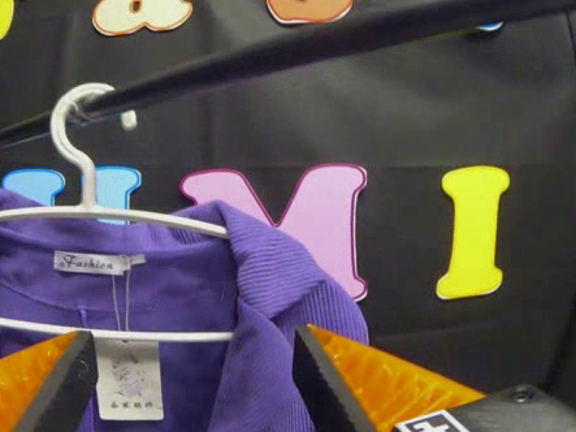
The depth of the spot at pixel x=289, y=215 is 0.716 m.
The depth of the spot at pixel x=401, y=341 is 0.722 m.
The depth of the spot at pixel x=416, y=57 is 0.747 m.
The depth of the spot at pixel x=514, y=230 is 0.736 m.
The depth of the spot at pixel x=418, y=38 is 0.132 m.
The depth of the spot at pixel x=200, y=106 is 0.716 m.
